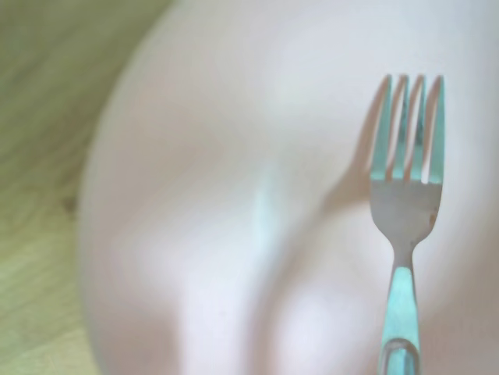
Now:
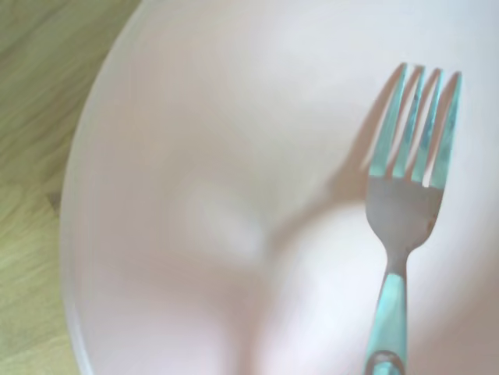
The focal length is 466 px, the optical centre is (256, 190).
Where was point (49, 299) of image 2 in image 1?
[63, 297]
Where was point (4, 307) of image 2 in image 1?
[20, 305]
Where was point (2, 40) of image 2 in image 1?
[21, 56]
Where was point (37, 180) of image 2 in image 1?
[53, 186]
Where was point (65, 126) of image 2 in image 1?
[80, 136]
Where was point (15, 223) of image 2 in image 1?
[31, 226]
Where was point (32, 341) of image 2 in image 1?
[46, 336]
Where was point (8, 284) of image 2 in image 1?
[24, 284]
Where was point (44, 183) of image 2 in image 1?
[59, 190]
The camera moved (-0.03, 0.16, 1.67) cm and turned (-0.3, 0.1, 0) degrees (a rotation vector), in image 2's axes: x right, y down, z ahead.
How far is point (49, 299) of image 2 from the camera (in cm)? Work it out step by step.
Match in image 1: (63, 297)
Lens distortion: small
Corrected for the turn = (63, 297) rotated by (0.3, -0.1, 0) degrees = (62, 295)
Disparity in x = 62 - 49 = 13 px
Pixels from centre = 62 - 256 = -194 px
Depth = (focal length · move right - pixels from centre · move ahead) / disparity = (466 · (-0.03) - (-194) · 1.67) / 13 = (-13.98 - (-323.98)) / 13 = 310 / 13 = 23.8 cm
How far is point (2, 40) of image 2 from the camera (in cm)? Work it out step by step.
Match in image 1: (21, 56)
Lens distortion: small
Corrected for the turn = (21, 56) rotated by (0.3, -0.1, 0) degrees = (20, 53)
Disparity in x = 20 - 2 = 18 px
Pixels from centre = 20 - 256 = -236 px
Depth = (focal length · move right - pixels from centre · move ahead) / disparity = (466 · (-0.03) - (-236) · 1.67) / 18 = (-13.98 - (-394.12)) / 18 = 380.14 / 18 = 21.1 cm
